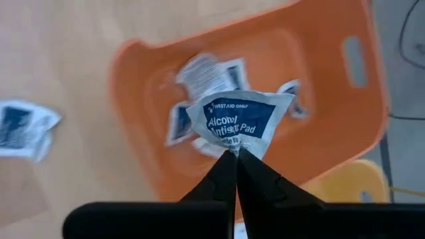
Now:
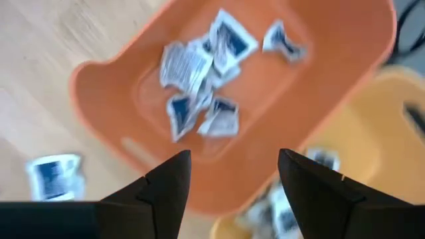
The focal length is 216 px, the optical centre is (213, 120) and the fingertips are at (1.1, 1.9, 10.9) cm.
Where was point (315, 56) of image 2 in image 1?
[312, 122]
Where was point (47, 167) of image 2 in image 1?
[16, 113]
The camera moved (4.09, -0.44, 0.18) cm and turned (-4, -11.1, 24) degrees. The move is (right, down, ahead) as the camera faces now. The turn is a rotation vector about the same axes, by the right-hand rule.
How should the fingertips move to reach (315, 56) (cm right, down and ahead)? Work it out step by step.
Match in image 1: (312, 122)
Lens distortion: small
With the camera's turn undone = (312, 122) rotated by (4, 11.1, -24) degrees = (356, 52)
Disparity in x = 356 − 315 = 41 px
Pixels from centre = 356 − 213 = 143 px
Depth = (focal length × move right − pixels from centre × move ahead) ÷ disparity = (216 × 4.09 − 143 × 0.18) ÷ 41 = (883.44 − 25.74) ÷ 41 = 857.7 ÷ 41 = 20.9 cm
Right of the camera ≈ 10.0 cm
Down from the camera ≈ -6.3 cm
Offset = (right, down, depth) − fingertips = (10.0, -6.3, 20.9) − (1.1, 1.9, 10.9) = (8.9, -8.2, 10.0) cm
Would closing now pinch that exact spot? no
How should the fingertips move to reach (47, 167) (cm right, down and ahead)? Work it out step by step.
Match in image 1: (16, 113)
Lens distortion: small
With the camera's turn undone = (16, 113) rotated by (4, 11.1, -24) degrees = (91, 162)
Disparity in x = 91 − 47 = 44 px
Pixels from centre = 91 − 213 = -122 px
Depth = (focal length × move right − pixels from centre × move ahead) ÷ disparity = (216 × 4.09 − (-122) × 0.18) ÷ 44 = (883.44 − (-21.96)) ÷ 44 = 905.4 ÷ 44 = 20.6 cm
Right of the camera ≈ -16.1 cm
Down from the camera ≈ 4.5 cm
Offset = (right, down, depth) − fingertips = (-16.1, 4.5, 20.6) − (1.1, 1.9, 10.9) = (-17.2, 2.6, 9.7) cm
Would closing now pinch that exact spot? no
